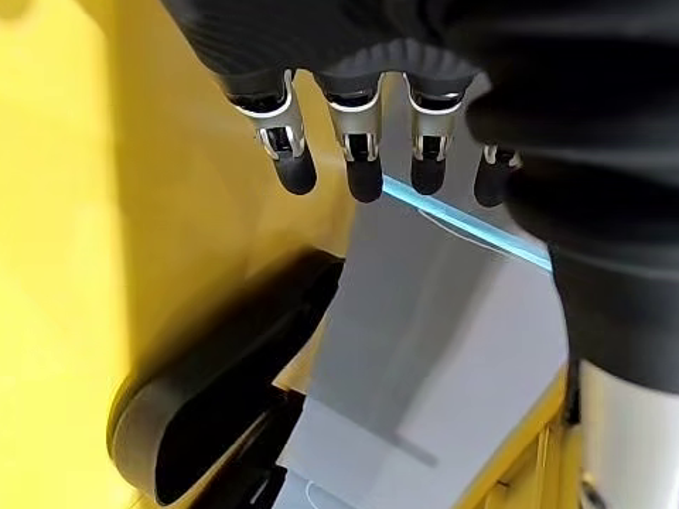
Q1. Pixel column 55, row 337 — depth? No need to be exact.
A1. 9 inches

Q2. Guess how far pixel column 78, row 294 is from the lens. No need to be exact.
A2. 9 inches

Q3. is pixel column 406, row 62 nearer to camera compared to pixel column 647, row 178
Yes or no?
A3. no

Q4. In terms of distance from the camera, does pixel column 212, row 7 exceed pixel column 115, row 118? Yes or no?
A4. no

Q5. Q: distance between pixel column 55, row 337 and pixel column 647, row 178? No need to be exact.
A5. 10 inches

